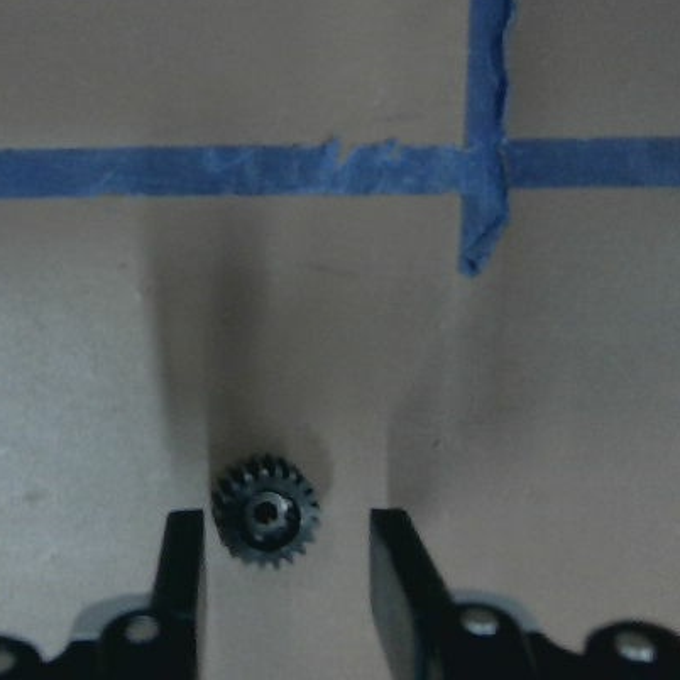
Prompt: how far ahead of the gripper tips is the small black toothed bearing gear at (264, 501) along its axis
Answer in cm.
Response: 0.9

Prompt: Based on the wrist camera, what up or down move of the end effector aligns it with the small black toothed bearing gear at (264, 501) in cm? Positive means down.
Response: -0.8

Prompt: From the jaws, how far left or right is the small black toothed bearing gear at (264, 501) in cm? Count left as positive.
Response: 0.4

